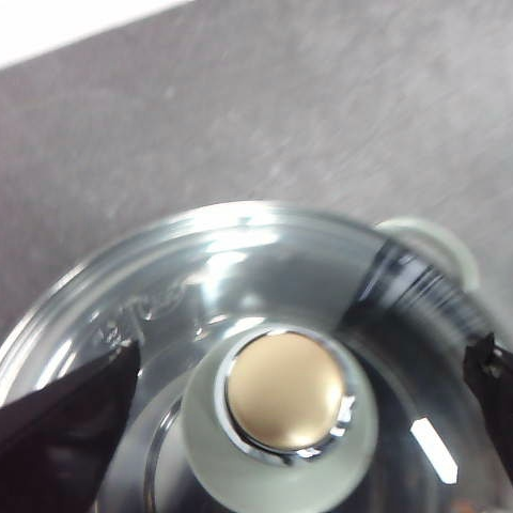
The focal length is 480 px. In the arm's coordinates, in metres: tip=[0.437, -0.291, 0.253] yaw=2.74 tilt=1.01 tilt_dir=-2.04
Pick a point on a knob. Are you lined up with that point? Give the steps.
Knob: pixel (283, 393)
Spot straight below the gripper: (295, 400)
Error right in the image: about -0.003 m
Error up in the image: about 0.003 m
Image right, in the arm's axes = (cos(yaw), sin(yaw)) = (cos(2.74), sin(2.74)) = (-0.920, 0.391)
Image up, in the arm's axes = (-sin(yaw), cos(yaw)) = (-0.391, -0.920)
Move = error right * image right + error up * image up = -0.003 * (-0.920, 0.391) + 0.003 * (-0.391, -0.920) = (0.002, -0.004) m
New position = tip + move = (0.437, -0.291) + (0.002, -0.004) = (0.439, -0.295) m
Length of the move = sqrt(0.002^2 + (-0.004)^2) = 0.004 m
Lined up (within 0.02 m)? 0.004 < 0.02, so yes
